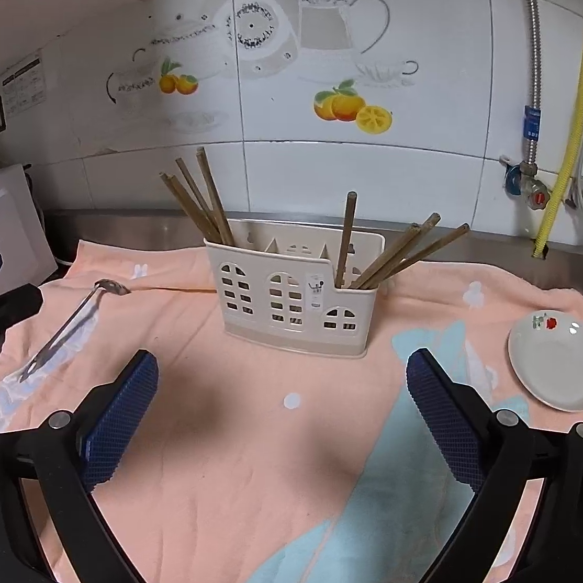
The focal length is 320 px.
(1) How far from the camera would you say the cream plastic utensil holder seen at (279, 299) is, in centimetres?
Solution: 36
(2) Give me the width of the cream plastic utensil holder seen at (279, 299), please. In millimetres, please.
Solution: 185
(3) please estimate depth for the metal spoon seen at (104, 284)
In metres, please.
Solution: 0.47
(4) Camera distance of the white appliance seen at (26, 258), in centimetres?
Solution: 48
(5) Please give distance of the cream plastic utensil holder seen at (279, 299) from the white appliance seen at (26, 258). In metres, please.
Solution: 0.51
